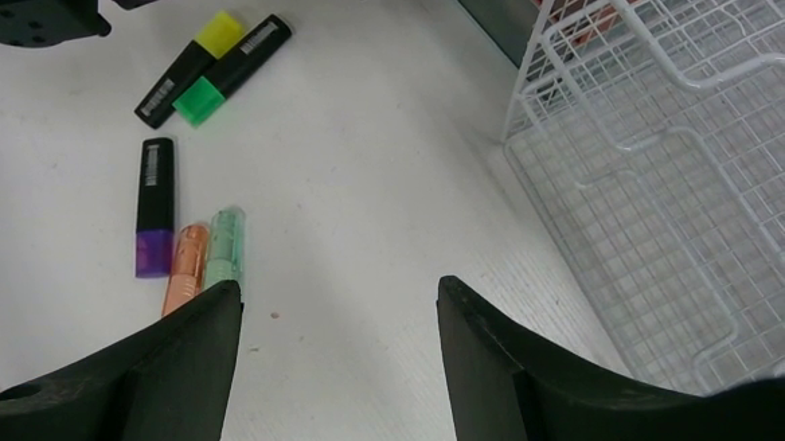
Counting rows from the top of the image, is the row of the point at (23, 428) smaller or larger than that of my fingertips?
Larger
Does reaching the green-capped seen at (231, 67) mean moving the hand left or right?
Left
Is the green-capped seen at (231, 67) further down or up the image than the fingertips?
Up
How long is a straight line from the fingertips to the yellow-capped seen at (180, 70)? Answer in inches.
12.5 inches
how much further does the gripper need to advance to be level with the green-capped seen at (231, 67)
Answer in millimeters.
264 millimeters
